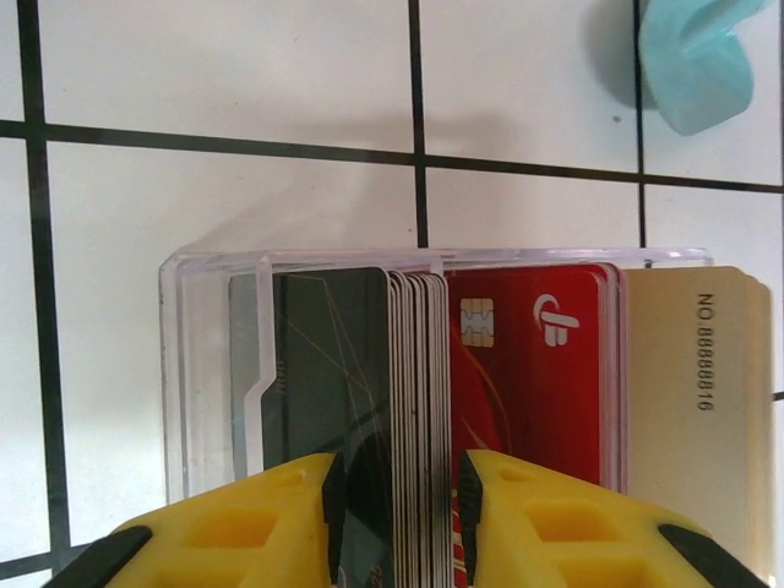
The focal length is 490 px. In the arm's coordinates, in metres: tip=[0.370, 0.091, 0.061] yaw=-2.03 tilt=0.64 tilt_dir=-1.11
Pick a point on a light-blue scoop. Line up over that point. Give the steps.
Light-blue scoop: pixel (692, 55)
Where the gripper would land: (402, 477)
Gap right in the picture ≈ 0.148 m
Gap up in the picture ≈ 0.132 m
Picture right, in the arm's axes = (cos(yaw), sin(yaw)) = (cos(-2.03), sin(-2.03)) = (-0.443, -0.896)
Picture up, in the arm's axes = (-sin(yaw), cos(yaw)) = (0.896, -0.443)
Move = gap right × picture right + gap up × picture up = 0.148 × (-0.443, -0.896) + 0.132 × (0.896, -0.443) = (0.053, -0.191) m
Goal = tip + move = (0.370, 0.091) + (0.053, -0.191) = (0.423, -0.100) m
Length of the move = √(0.053² + (-0.191)²) = 0.198 m
Lined up already (within 0.02 m)? 0.198 ≥ 0.02, so no
